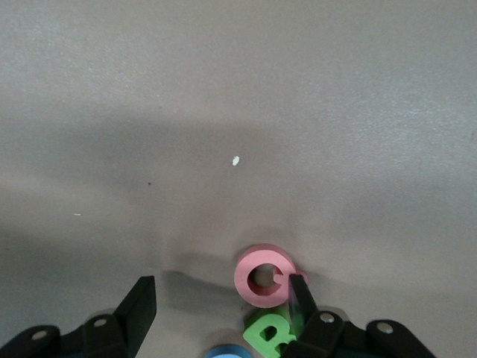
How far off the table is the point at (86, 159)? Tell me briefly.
It's 0 mm up.
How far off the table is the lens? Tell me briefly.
It's 148 mm up.
